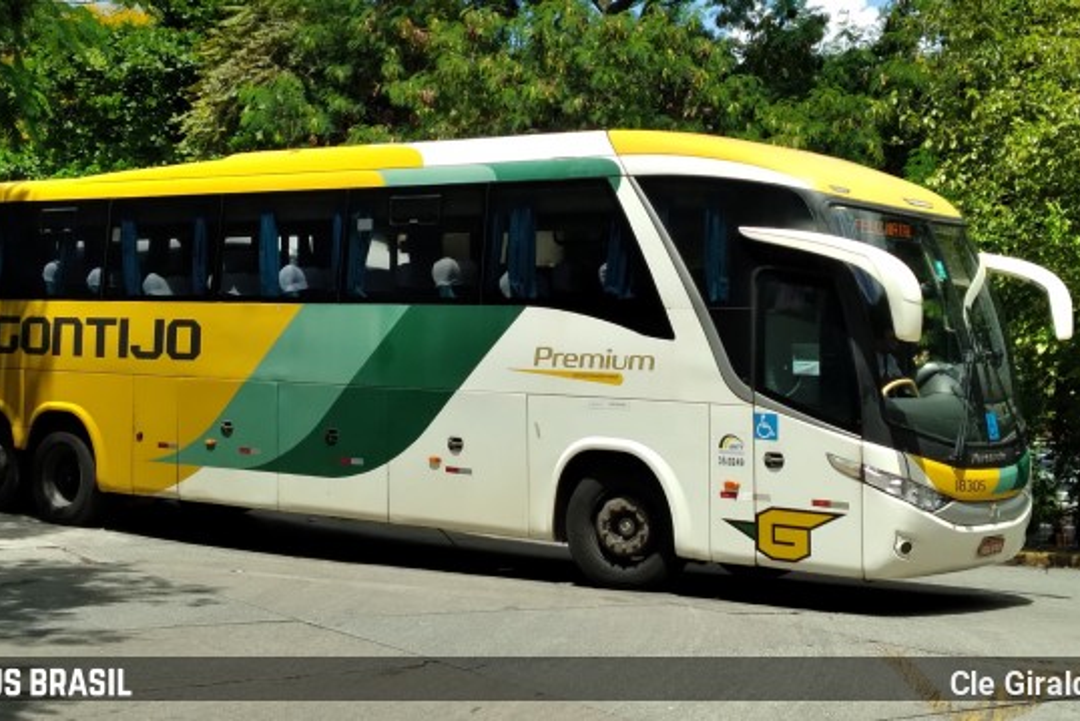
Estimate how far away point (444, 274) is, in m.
12.59
